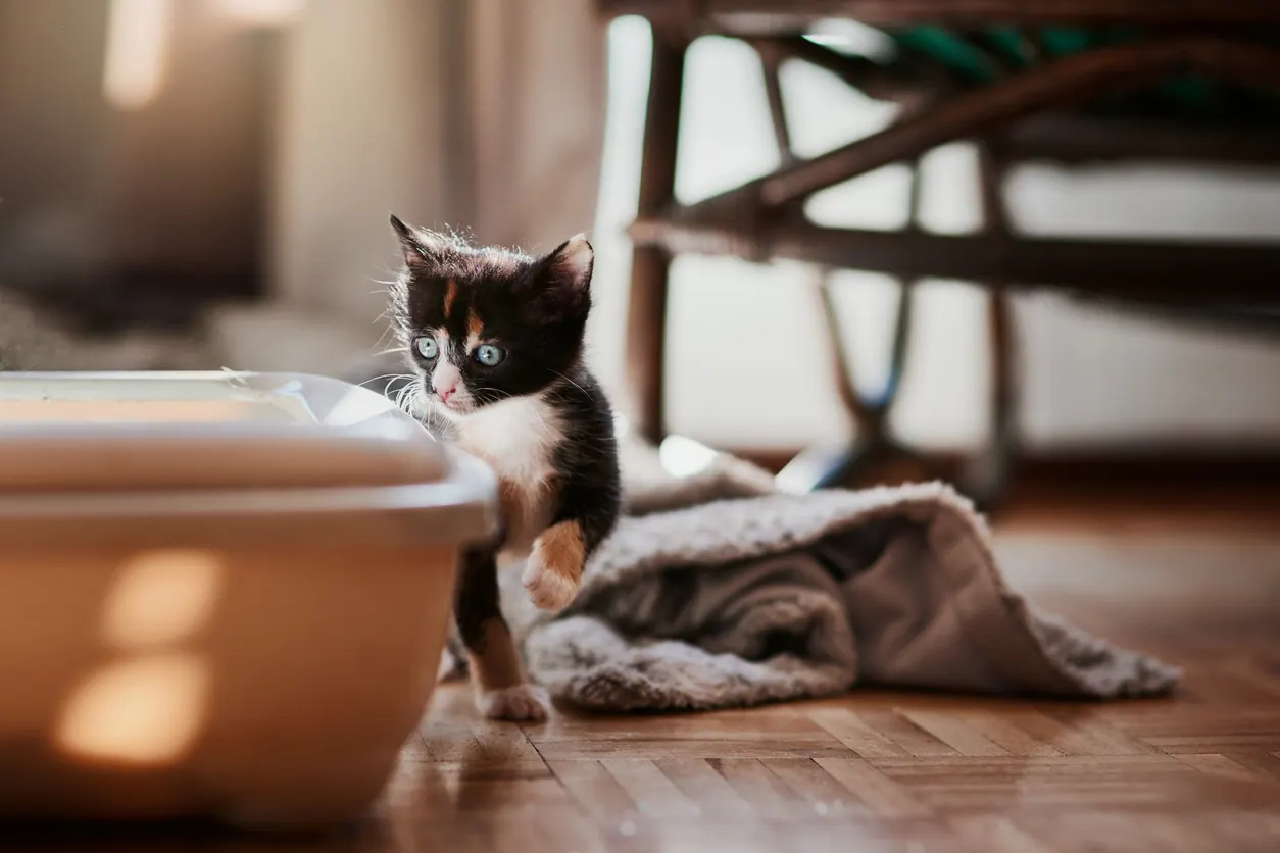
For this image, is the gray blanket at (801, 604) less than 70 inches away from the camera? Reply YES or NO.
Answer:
YES
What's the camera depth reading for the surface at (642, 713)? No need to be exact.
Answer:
approximately 28 inches
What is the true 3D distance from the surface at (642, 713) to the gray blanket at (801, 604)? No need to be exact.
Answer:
approximately 3 inches
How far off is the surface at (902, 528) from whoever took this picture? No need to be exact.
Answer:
approximately 31 inches
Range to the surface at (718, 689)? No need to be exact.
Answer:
approximately 28 inches
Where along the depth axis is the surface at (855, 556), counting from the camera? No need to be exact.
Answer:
approximately 31 inches
